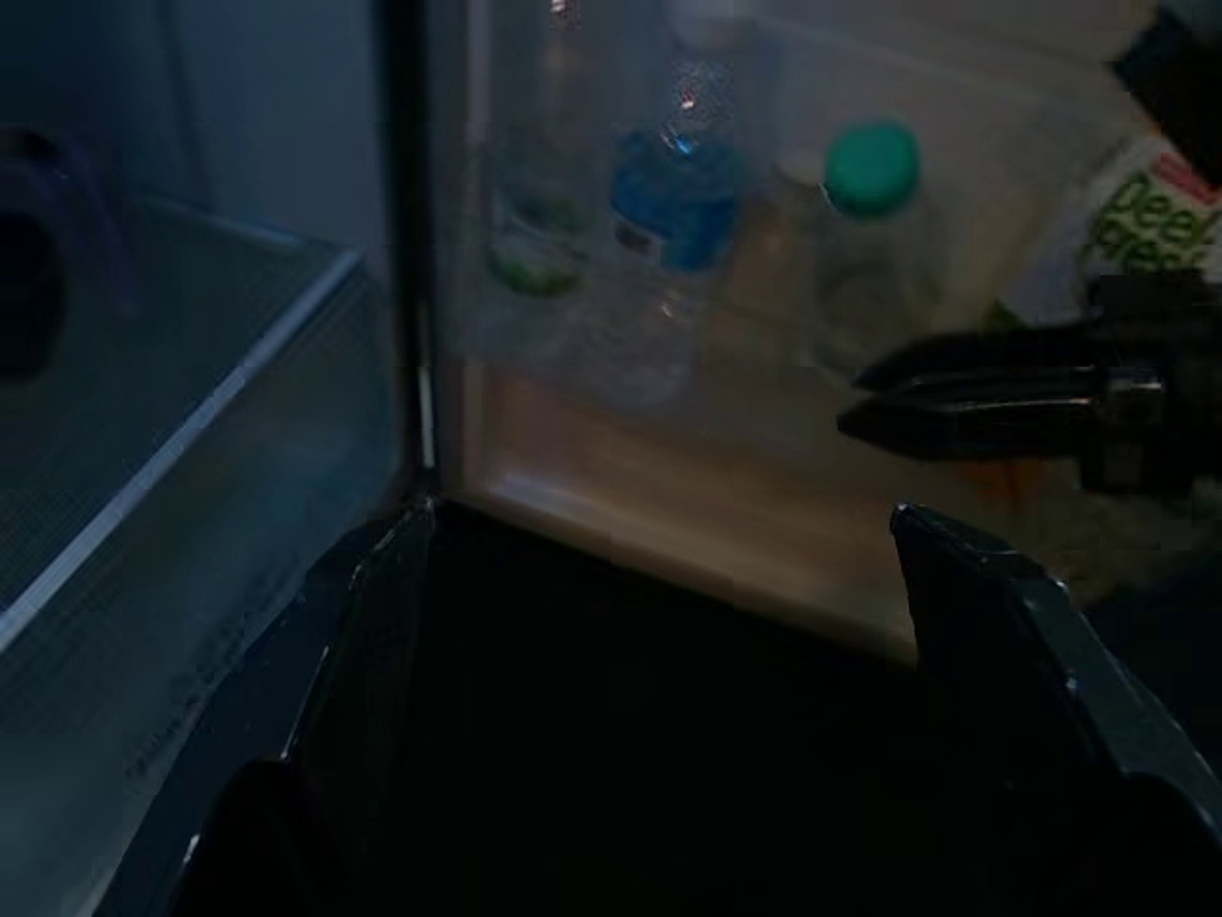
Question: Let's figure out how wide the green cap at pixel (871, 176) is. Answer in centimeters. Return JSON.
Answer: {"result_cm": 3.0}

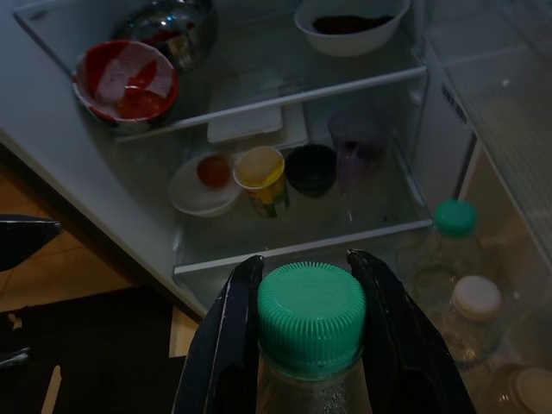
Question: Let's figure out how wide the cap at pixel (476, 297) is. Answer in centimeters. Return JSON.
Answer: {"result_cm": 3.3}

